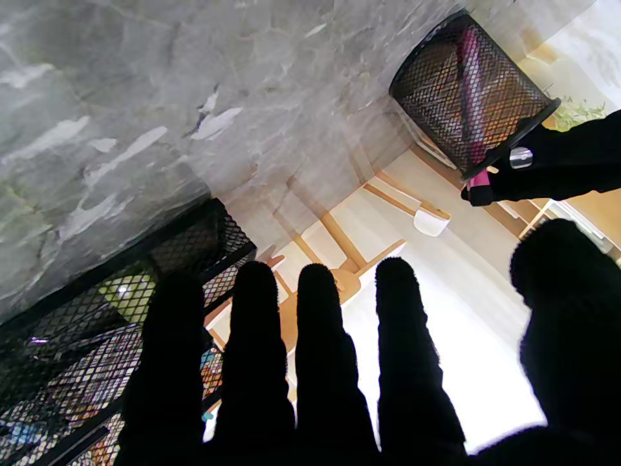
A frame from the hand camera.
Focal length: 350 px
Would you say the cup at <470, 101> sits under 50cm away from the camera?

yes

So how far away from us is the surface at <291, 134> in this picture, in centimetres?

Depth: 22.8cm.

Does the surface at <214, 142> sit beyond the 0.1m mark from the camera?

yes

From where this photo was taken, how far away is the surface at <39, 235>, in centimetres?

That's 14.7cm.

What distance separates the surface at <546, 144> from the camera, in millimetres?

Approximately 251mm.

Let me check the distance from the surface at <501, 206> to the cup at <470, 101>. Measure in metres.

Looks like 0.324m.

